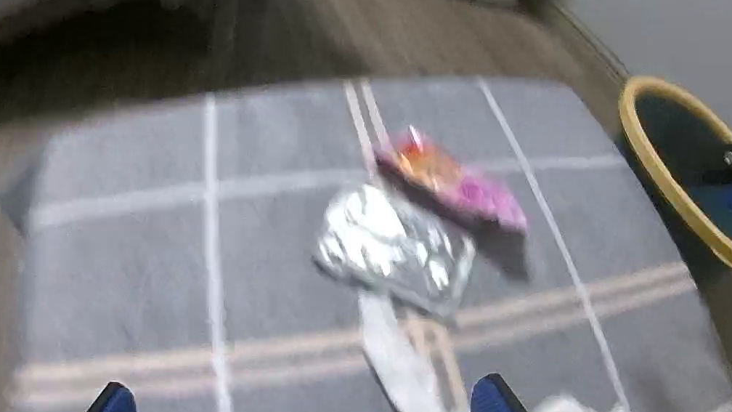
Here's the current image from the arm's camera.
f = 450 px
left or right: which way does the yellow-rimmed teal bin at pixel <673, 132> go to reach the silver foil packet?
A: right
B: left
B
With respect to the silver foil packet, where is the yellow-rimmed teal bin at pixel <673, 132> in depth from the camera: farther or closer?
A: farther
B: closer
A
The yellow-rimmed teal bin at pixel <673, 132> stays where it is. Does the silver foil packet need to move up or down in the image to get there?
A: up
B: down
A
